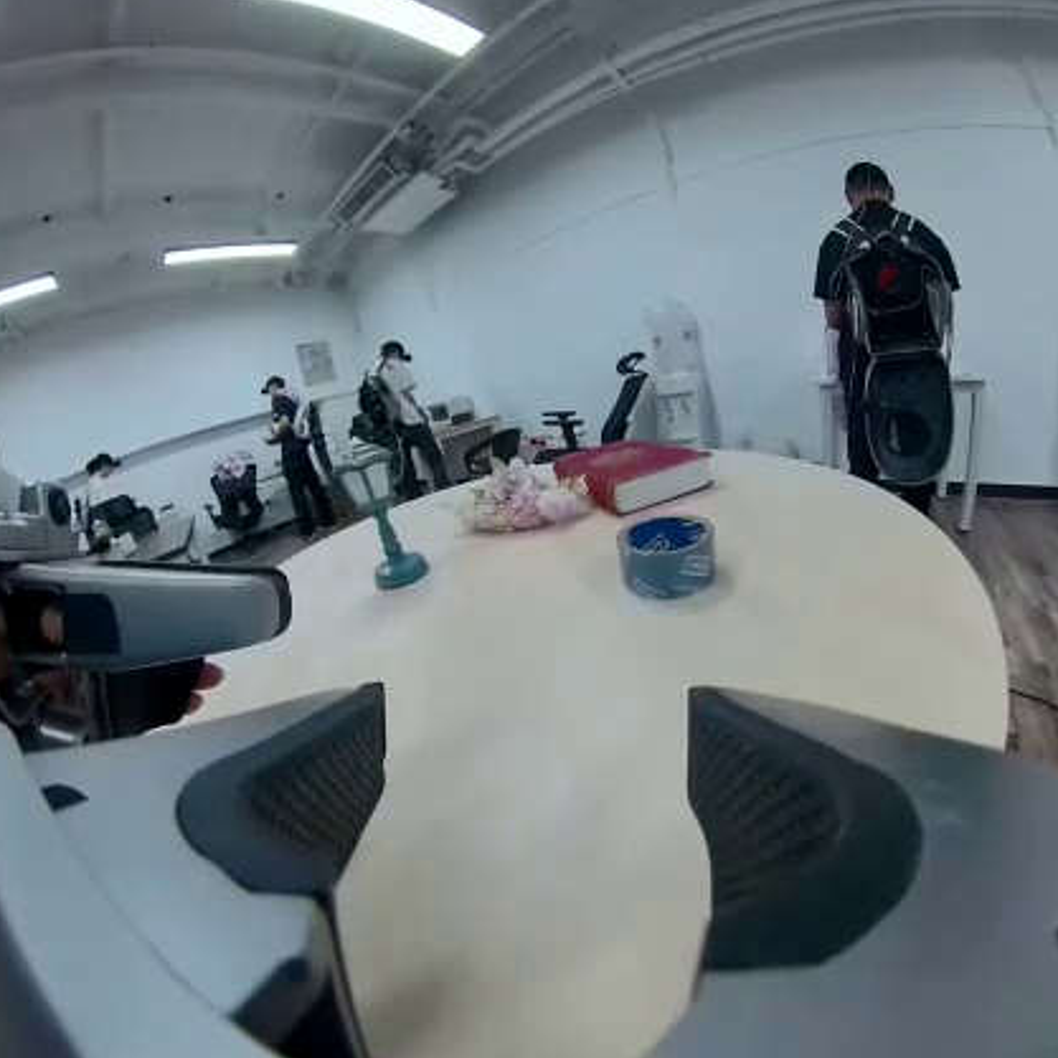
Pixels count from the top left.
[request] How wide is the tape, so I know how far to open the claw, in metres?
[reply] roughly 0.084 m
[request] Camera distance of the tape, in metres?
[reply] roughly 0.316 m
